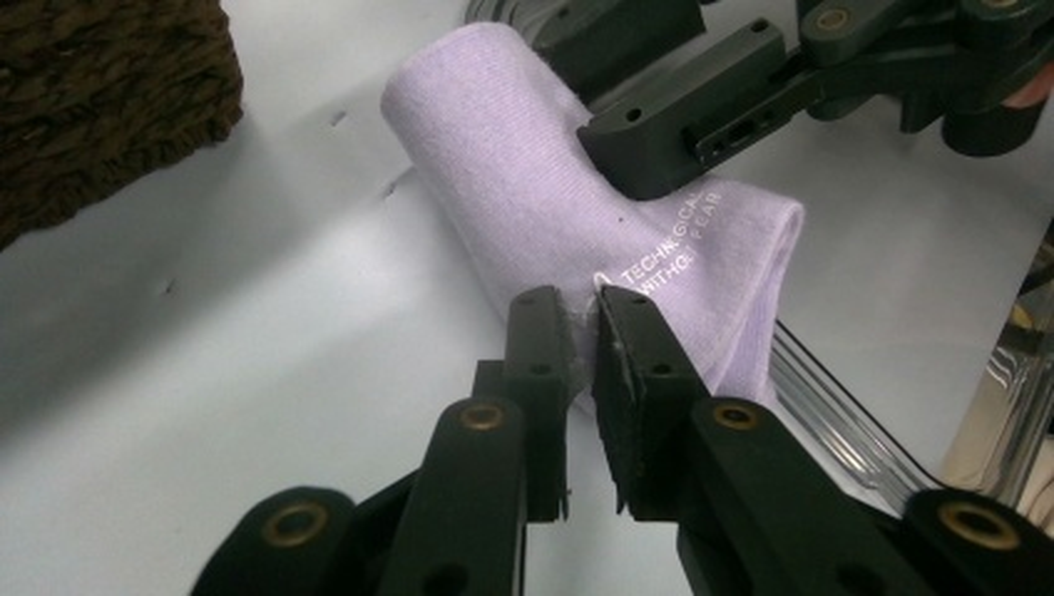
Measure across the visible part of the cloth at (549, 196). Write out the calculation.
Real span ≈ 8.7 cm
Edge pixels: (384, 96), (772, 332)
Span in pixels = √((772 − 384)² + (332 − 96)²) = 454 px
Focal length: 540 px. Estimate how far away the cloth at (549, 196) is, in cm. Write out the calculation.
Depth = focal length × real span ÷ span in pixels = 540 × 8.7 ÷ 454 = 10.3 cm
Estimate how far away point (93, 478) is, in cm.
9.2
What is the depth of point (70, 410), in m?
0.094
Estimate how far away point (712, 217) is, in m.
0.108
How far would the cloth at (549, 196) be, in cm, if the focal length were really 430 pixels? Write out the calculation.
Depth = focal length × real span ÷ span in pixels = 430 × 8.7 ÷ 454 = 8.2 cm
